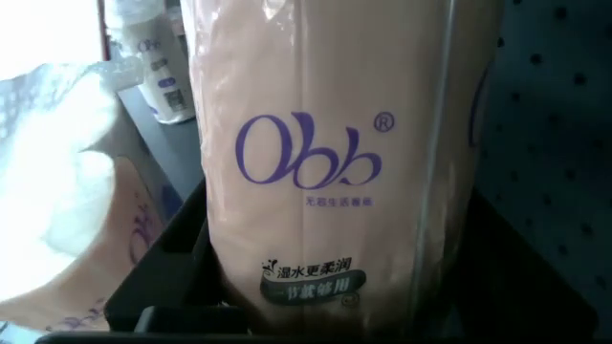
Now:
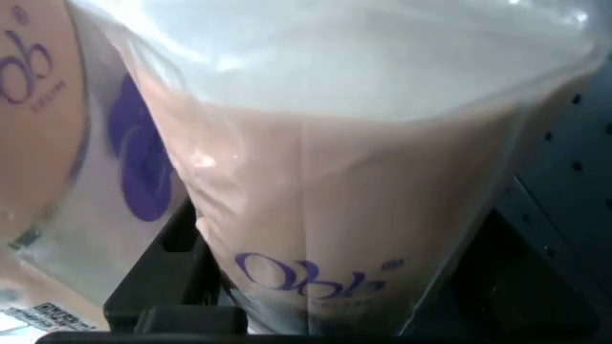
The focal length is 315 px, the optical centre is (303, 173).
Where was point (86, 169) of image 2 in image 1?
hidden
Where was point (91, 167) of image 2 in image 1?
hidden
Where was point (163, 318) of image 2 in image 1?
on the gripper
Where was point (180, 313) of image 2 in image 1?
on the gripper
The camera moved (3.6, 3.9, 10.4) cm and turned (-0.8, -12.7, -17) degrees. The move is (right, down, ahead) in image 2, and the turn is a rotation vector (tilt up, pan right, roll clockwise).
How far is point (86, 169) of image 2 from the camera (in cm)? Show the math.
Same point in image 1: hidden, so can't triangulate
Depth by eye ≈ 12.4 cm
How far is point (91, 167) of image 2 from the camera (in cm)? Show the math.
Same point in image 1: hidden, so can't triangulate
Depth by eye ≈ 12.7 cm
